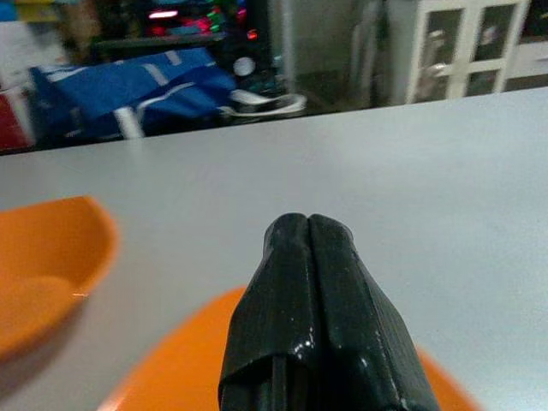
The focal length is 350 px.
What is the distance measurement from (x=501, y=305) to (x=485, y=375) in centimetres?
7.0

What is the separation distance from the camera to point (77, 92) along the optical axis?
60.5cm

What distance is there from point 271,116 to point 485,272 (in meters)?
0.547

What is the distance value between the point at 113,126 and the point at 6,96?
182 millimetres

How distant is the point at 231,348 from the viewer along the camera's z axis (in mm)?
62

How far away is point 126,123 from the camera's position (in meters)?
0.628

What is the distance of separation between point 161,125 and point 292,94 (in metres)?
0.308

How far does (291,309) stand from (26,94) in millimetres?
802

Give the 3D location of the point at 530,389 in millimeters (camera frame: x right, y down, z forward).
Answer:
(151, 110, 208)

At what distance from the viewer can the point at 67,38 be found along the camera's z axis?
0.919 m

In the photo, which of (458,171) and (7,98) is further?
(7,98)

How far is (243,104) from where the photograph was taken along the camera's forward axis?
768 mm

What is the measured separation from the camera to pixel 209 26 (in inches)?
43.90

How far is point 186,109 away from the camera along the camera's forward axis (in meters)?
0.685

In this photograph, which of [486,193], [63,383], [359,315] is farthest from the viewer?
[486,193]

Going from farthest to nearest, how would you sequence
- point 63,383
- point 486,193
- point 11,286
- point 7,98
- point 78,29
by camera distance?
point 78,29, point 7,98, point 486,193, point 11,286, point 63,383

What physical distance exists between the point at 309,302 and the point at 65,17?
1125 millimetres

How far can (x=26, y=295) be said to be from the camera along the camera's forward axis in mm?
293

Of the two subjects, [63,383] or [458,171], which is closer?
[63,383]

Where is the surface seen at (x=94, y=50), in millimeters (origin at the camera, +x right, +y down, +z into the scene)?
(-503, -425, 945)

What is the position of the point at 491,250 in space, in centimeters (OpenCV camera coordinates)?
(19.7, 4.2, 31.9)

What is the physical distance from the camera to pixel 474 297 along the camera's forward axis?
0.271 metres

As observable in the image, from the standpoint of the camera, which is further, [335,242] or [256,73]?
[256,73]
